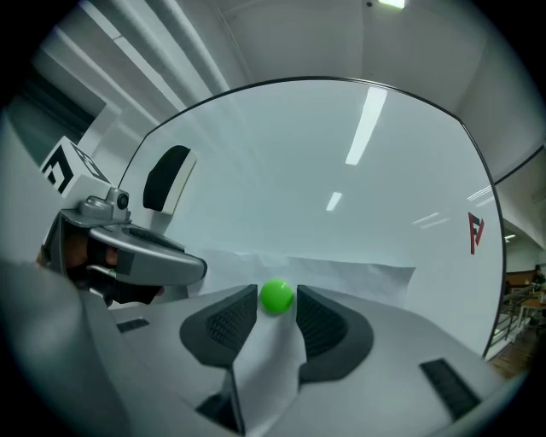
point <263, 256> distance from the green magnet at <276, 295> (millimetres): 40
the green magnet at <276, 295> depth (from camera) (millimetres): 112
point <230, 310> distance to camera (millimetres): 64
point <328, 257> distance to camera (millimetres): 107
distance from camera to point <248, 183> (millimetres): 149
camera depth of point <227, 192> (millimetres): 154
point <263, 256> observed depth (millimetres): 121
